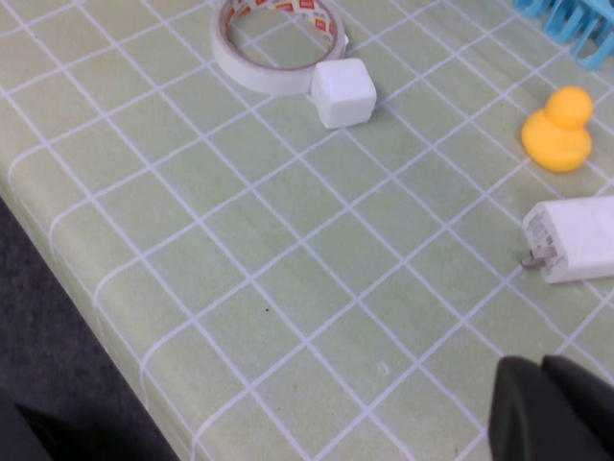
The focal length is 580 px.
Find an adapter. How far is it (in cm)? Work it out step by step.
Pixel: (570, 232)
Endpoints: (567, 200), (567, 280)
Apparent size = 280 - 200 = 80 px
Real size ≈ 4.9 cm
Distance from the camera = focal length × real size / apparent size = 580 × 4.9 / 80 = 35.5 cm
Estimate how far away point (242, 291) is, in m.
0.33
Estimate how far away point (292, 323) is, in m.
0.33
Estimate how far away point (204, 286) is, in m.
0.33
